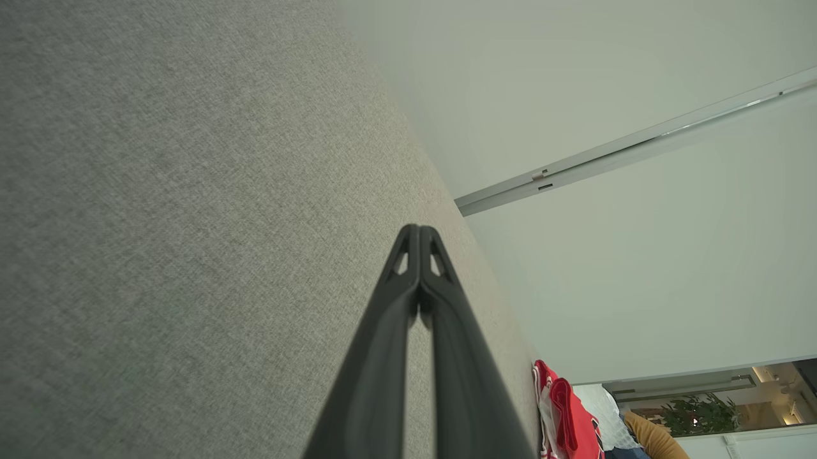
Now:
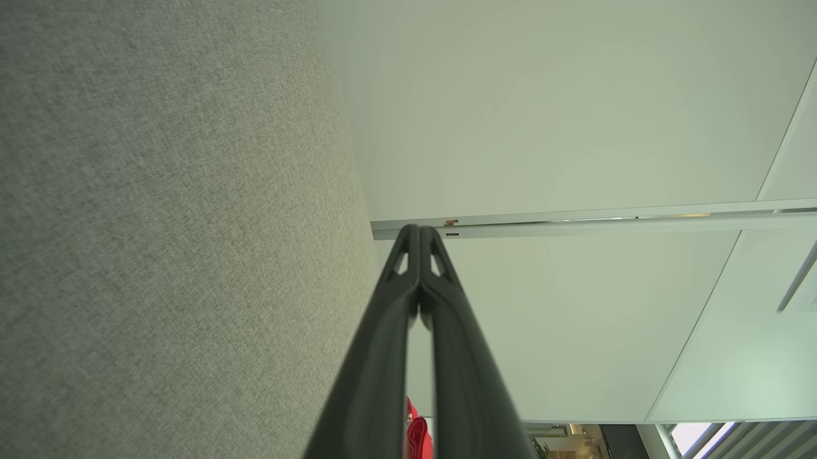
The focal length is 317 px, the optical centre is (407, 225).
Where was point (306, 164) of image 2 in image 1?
[361, 143]
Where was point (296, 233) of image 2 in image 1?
[369, 208]
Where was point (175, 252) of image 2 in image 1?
[256, 235]
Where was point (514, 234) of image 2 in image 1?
[619, 164]
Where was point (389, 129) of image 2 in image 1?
[445, 100]
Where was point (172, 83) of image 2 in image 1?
[213, 93]
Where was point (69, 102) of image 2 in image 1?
[131, 124]
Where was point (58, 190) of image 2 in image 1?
[142, 195]
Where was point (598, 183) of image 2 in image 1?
[710, 69]
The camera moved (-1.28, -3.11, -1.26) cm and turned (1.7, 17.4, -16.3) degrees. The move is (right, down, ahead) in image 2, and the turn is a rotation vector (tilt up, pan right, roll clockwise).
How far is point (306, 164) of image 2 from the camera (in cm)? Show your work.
Match in image 1: (361, 143)
Lens distortion: small
Corrected for the turn = (361, 143) rotated by (-1.7, -17.4, 16.3) degrees = (284, 122)
Disparity in y = 122 − 164 = -42 px
Pixels from centre = 122 − 225 = -103 px
Depth = (focal length × move down − pixels from centre × move ahead) ÷ disparity = (317 × (-3.11) − (-103) × (-1.26)) ÷ (-42) = (-985.87 − 129.78) ÷ (-42) = -1115.65 ÷ (-42) = 26.6 cm
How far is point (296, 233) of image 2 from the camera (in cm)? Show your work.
Match in image 1: (369, 208)
Lens distortion: small
Corrected for the turn = (369, 208) rotated by (-1.7, -17.4, 16.3) degrees = (272, 191)
Disparity in y = 191 − 233 = -42 px
Pixels from centre = 191 − 225 = -34 px
Depth = (focal length × move down − pixels from centre × move ahead) ÷ disparity = (317 × (-3.11) − (-34) × (-1.26)) ÷ (-42) = (-985.87 − 42.84) ÷ (-42) = -1028.71 ÷ (-42) = 24.5 cm
